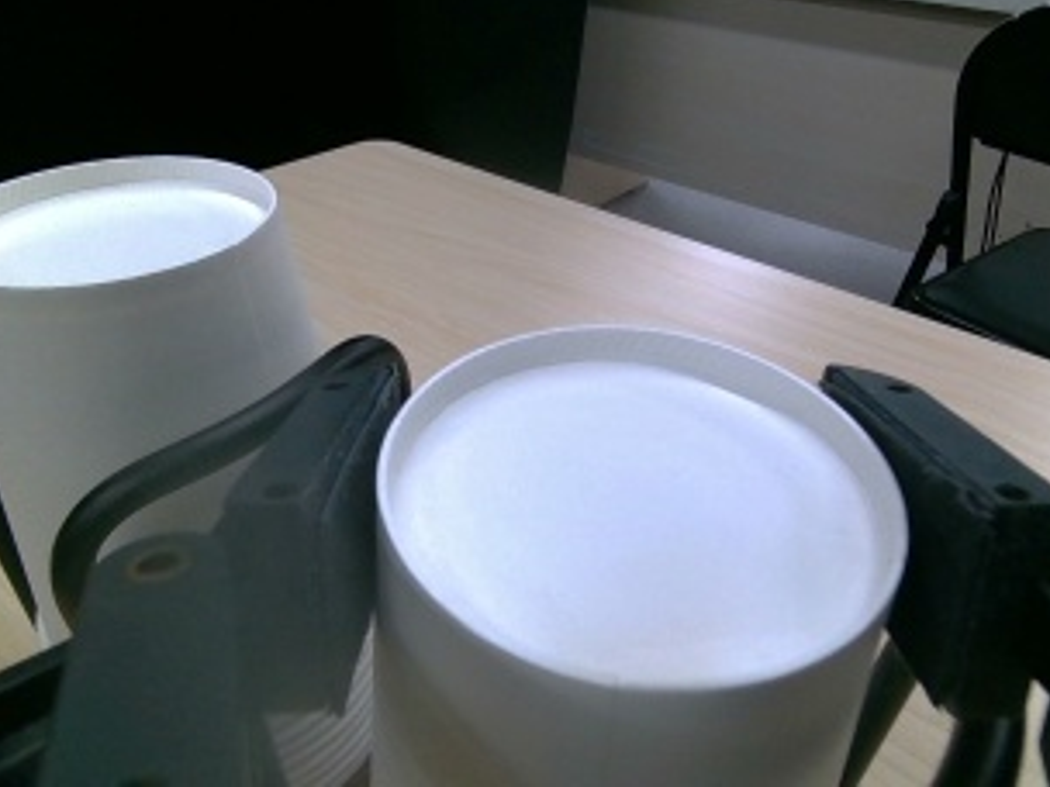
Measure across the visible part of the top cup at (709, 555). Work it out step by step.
True size ≈ 5.1 cm
Edge pixels: (378, 555), (906, 555)
Size in pixels = 906 - 378 = 528 px
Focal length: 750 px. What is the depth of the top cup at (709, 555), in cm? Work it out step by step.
Depth = focal length · true size / size in pixels = 750 · 5.1 / 528 = 7.2 cm
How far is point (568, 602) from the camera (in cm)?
7.0
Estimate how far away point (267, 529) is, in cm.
6.9
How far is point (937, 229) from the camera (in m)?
0.98
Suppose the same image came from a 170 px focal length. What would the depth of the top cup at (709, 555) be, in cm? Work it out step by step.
Depth = focal length · true size / size in pixels = 170 · 5.1 / 528 = 1.6 cm
